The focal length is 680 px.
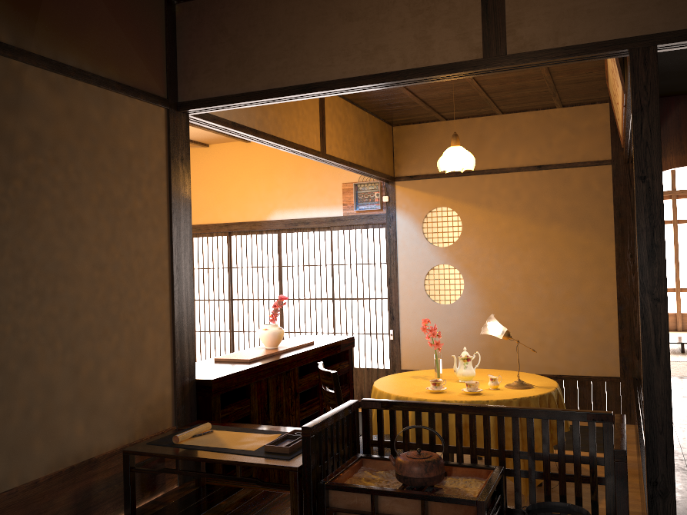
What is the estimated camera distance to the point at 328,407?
167 inches

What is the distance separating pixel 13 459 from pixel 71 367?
1.44 feet

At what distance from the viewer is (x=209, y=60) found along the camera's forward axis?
3.61 metres

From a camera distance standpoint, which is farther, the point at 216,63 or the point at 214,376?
the point at 214,376

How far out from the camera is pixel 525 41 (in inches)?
118

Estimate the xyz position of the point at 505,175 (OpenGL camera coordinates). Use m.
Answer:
(1.63, 0.82, -6.86)

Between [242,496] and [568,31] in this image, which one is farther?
[242,496]

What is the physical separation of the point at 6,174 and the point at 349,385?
11.8ft

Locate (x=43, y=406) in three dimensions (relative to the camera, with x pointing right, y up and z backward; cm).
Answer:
(-123, -61, -278)

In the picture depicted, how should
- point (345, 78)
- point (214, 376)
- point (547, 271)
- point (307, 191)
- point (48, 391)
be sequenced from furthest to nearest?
point (307, 191)
point (547, 271)
point (214, 376)
point (345, 78)
point (48, 391)

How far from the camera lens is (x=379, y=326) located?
921 centimetres

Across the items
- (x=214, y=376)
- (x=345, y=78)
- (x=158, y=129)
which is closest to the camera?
(x=345, y=78)

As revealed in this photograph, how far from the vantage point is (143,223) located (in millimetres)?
3405

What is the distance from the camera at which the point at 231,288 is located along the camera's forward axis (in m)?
8.10

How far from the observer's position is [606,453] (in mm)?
2841

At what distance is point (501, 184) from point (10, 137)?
5.13m

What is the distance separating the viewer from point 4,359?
2607 millimetres

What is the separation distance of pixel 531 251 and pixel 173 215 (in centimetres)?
420

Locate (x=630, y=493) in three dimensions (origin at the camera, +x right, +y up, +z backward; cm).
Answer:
(190, -157, -459)

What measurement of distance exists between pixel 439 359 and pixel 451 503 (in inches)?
105

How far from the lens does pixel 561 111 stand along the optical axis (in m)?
6.66

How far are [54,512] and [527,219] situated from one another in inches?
204

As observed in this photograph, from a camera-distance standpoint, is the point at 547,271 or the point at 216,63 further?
the point at 547,271
